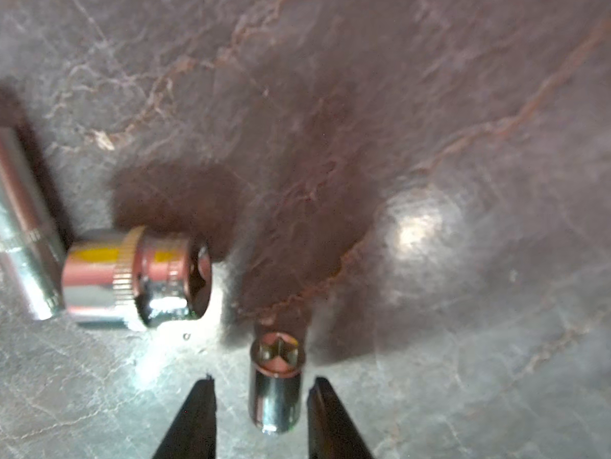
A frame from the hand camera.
Prompt: To hold on to the fat knurled socket at (138, 278) for as long as possible while panning, which way should the camera go, left or right?
Response: Left

Prompt: After rotating the image 360 degrees, does the small socket at (276, 389) appear to the left of the longer socket at (6, 216)?
Response: No

Prompt: To touch the longer socket at (6, 216) and then the fat knurled socket at (138, 278), should the gripper travel to the left or right?
Response: Right

